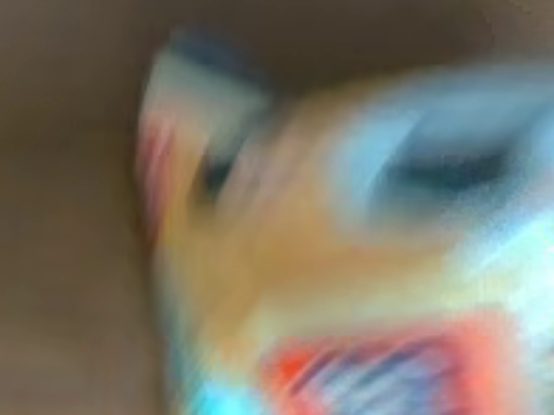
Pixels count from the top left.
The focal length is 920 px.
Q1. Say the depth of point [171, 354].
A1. Around 7.9 inches

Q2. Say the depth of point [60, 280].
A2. Around 7.7 inches

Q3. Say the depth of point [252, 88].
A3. Around 8.6 inches

